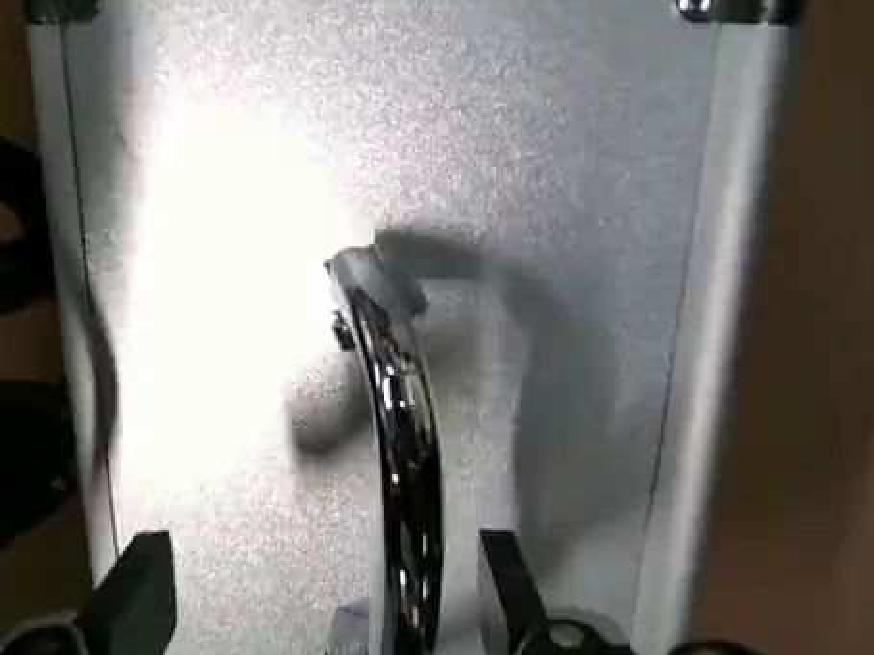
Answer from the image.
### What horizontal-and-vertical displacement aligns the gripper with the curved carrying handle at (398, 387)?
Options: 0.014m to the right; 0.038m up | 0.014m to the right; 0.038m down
0.014m to the right; 0.038m up

